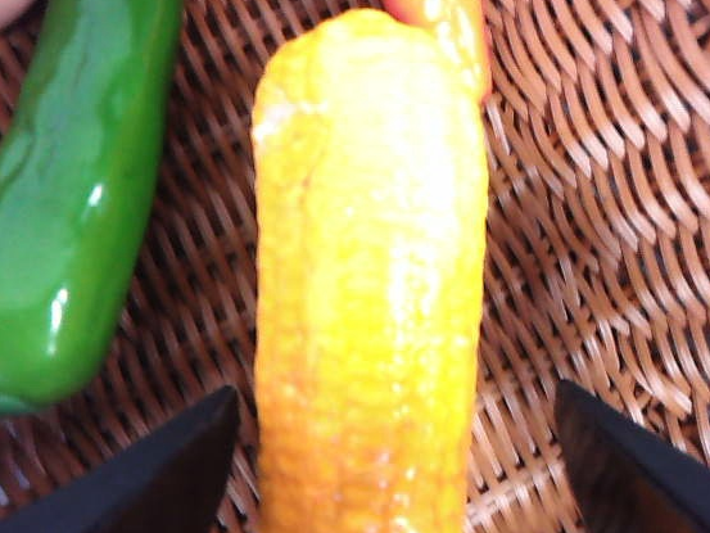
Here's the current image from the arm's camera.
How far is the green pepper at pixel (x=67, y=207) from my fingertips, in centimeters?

7.9

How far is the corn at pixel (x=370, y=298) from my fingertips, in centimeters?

3.3

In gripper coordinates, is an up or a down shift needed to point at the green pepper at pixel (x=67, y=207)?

up

